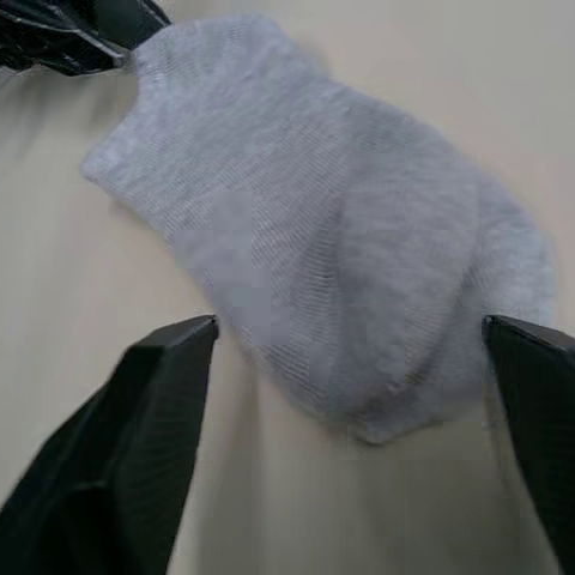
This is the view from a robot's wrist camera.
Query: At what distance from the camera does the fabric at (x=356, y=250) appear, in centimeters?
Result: 10.8
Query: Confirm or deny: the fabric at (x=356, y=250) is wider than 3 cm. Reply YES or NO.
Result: YES.
